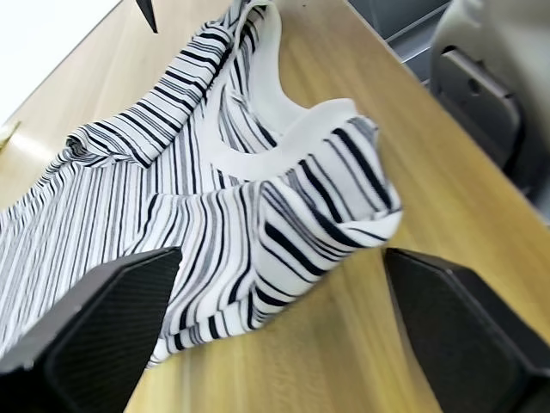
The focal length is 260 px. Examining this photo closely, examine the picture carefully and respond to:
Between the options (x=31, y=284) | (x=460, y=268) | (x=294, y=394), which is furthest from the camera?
(x=31, y=284)

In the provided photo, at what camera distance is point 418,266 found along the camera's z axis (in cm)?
7.2

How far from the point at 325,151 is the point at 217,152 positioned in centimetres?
8.7

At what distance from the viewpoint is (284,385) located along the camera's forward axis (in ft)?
0.313

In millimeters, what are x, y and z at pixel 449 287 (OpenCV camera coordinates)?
(41, 15, 62)

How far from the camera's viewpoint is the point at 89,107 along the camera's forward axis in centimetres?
35.1

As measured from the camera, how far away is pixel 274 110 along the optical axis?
6.27 inches

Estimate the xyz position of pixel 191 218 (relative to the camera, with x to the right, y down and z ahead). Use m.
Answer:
(-0.051, -0.004, 0.151)

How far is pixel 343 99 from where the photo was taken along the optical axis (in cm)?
12.9

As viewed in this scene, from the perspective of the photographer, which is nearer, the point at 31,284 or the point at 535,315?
the point at 535,315

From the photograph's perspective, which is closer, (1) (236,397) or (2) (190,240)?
(1) (236,397)

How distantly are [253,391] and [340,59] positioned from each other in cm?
17.9

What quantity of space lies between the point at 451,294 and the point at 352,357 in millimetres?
43

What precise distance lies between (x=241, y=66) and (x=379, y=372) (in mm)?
206

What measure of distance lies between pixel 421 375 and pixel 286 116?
0.448ft

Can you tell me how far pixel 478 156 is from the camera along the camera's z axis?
0.321 ft

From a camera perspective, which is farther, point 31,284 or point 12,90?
point 12,90

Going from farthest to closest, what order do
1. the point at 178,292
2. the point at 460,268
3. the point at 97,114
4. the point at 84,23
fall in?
the point at 84,23
the point at 97,114
the point at 178,292
the point at 460,268

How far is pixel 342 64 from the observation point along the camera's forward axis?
15.4cm

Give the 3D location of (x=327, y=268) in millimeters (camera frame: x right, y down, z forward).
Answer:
(19, 17, 100)

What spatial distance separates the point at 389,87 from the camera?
5.16 inches

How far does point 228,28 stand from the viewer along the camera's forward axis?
20.7 cm

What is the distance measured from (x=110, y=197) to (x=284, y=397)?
0.202 meters
